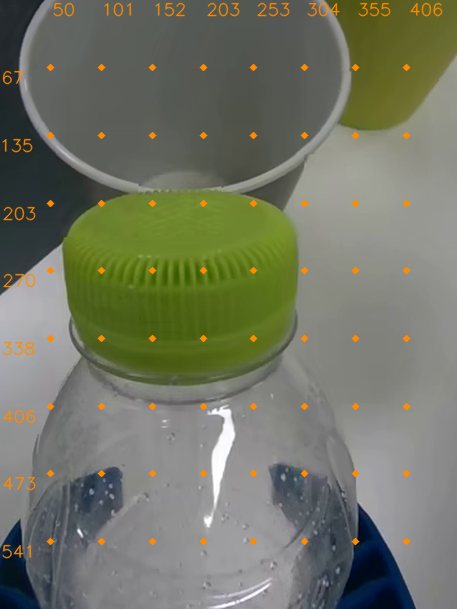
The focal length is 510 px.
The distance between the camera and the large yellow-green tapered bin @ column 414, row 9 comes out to 43.8 cm.
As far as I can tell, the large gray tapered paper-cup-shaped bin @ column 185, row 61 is 43.8 cm from the camera.
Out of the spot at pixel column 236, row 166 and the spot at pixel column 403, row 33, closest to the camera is the spot at pixel column 403, row 33.
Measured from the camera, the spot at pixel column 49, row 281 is 50.5 cm away.
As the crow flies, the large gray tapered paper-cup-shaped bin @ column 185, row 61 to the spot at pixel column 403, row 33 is 19.5 cm.
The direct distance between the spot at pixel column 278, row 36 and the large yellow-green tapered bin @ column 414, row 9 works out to 13.6 cm.
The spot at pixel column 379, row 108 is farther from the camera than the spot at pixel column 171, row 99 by 9.5 cm.
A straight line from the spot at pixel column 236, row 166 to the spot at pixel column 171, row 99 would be 10.0 cm long.
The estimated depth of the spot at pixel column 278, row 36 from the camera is 38.7 cm.
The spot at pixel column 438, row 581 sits 43.6 cm from the camera.
